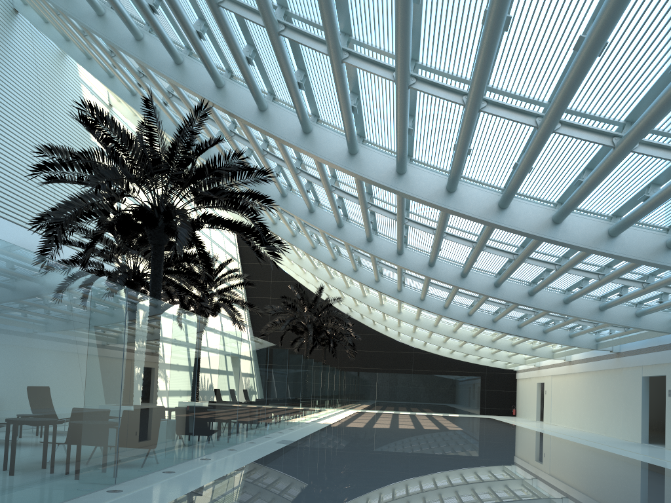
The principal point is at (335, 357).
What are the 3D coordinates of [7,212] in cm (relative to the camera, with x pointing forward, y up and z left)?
(1587, 404, 911)

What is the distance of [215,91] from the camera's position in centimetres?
1075

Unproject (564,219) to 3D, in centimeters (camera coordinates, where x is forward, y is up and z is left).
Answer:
(968, 235, -388)

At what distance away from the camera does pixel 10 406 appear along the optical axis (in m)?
5.48

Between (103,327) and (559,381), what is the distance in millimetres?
26488

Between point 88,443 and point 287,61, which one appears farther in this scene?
point 287,61

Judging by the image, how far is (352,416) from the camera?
30.4 m

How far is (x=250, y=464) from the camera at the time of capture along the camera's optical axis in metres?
10.5

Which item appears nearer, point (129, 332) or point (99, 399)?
point (99, 399)

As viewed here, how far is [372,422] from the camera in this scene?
26.2 metres

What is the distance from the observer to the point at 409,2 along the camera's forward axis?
5768 millimetres

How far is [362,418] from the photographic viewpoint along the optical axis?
2946 cm

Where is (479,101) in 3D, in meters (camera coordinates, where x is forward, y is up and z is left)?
(7.00, 3.14, -1.76)

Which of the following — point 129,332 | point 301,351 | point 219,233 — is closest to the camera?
point 129,332

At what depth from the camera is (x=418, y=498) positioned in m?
7.78

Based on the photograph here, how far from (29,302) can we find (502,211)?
7675 millimetres

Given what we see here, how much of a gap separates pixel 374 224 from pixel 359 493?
982 centimetres

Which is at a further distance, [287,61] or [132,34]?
[132,34]

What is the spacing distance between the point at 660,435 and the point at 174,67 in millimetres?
23172

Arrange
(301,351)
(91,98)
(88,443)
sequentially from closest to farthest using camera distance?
(88,443), (91,98), (301,351)

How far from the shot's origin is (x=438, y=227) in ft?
40.8

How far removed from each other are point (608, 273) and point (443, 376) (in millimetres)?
26952

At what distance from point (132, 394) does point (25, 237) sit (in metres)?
11.2
